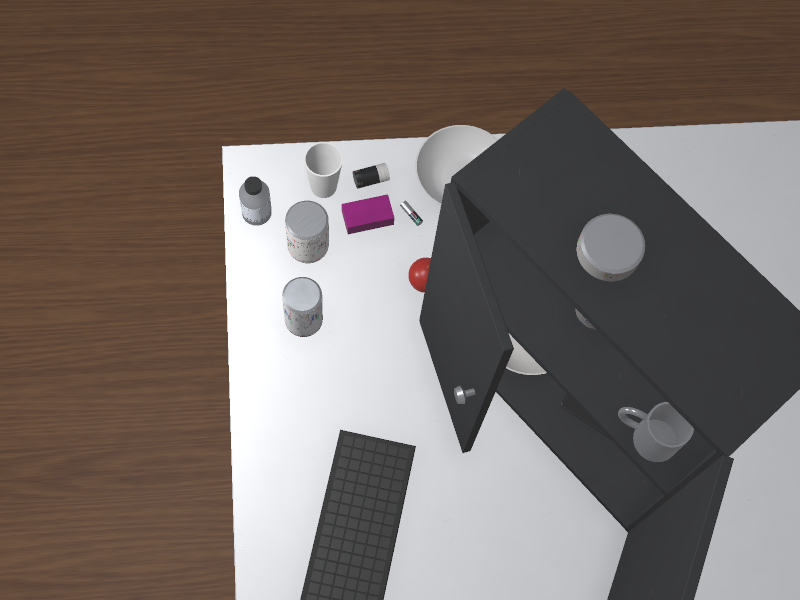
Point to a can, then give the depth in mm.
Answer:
[610, 247], 1587 mm

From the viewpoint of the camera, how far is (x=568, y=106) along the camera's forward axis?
1700mm

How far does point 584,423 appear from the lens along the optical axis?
6.826 ft

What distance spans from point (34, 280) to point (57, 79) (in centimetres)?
57.5

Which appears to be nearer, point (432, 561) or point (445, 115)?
point (432, 561)

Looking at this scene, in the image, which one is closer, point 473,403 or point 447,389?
point 473,403

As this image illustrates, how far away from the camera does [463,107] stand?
129.44 inches

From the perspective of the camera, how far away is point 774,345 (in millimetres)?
1587

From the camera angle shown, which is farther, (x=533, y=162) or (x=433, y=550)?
(x=433, y=550)

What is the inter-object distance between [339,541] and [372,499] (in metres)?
0.087

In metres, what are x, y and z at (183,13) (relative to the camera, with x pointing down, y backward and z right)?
(-0.782, -3.349, -0.591)

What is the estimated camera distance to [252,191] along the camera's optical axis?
2.097 meters

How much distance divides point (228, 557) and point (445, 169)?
1.119m

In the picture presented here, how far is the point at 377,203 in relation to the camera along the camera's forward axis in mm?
2192

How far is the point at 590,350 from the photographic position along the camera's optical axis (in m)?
1.850

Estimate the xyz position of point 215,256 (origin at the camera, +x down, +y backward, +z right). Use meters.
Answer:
(-0.110, -3.096, -0.465)

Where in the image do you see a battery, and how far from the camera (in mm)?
[371,175], 2210 mm

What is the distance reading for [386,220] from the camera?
2186mm

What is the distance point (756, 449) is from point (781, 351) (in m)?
0.556
